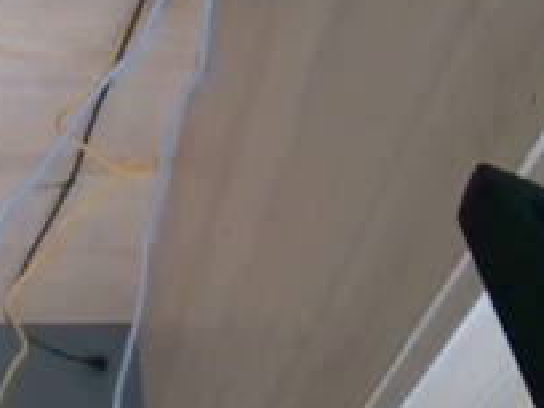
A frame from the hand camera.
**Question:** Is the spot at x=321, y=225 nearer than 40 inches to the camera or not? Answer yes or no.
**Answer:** Yes

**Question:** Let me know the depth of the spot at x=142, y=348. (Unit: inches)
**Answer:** ~43.3 inches

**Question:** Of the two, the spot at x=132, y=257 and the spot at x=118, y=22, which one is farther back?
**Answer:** The spot at x=132, y=257

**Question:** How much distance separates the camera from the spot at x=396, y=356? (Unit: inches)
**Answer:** ~19.1 inches

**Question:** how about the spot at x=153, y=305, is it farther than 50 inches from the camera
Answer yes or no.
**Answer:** No

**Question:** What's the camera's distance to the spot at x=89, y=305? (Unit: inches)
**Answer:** ~43.9 inches

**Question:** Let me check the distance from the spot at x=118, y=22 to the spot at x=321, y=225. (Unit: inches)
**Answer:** ~13.3 inches

